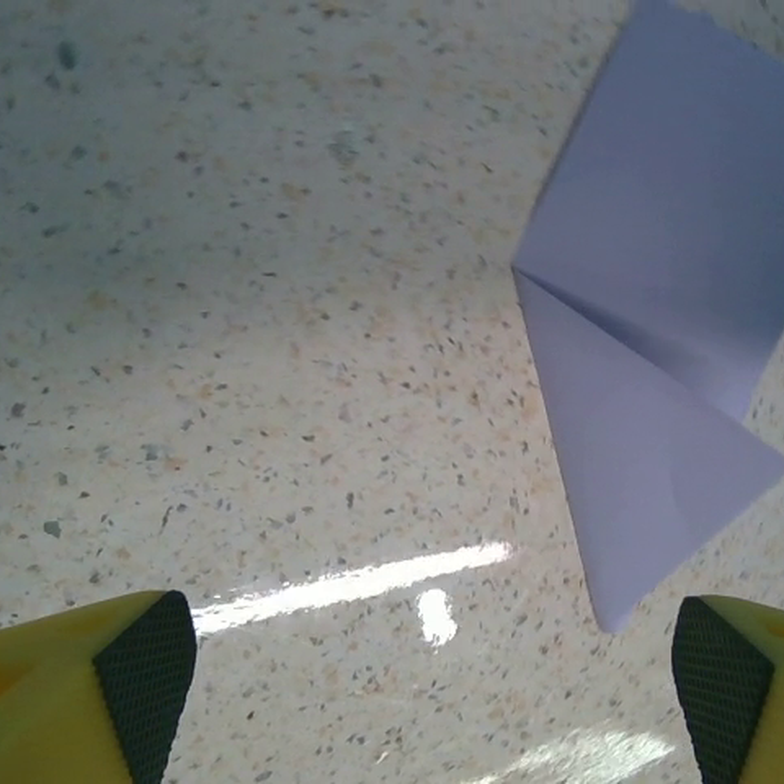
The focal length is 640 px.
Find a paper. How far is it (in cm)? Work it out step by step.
Pixel: (708, 175)
Edge pixels: (588, 585), (743, 43)
Apparent size = √((743 - 588)² + (585 - 43)²) = 564 px
Physical size ≈ 19.7 cm
Depth = focal length · physical size / apparent size = 640 · 19.7 / 564 = 22.4 cm
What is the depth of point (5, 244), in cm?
13.6
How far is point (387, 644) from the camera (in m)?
0.191
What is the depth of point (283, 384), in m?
0.167
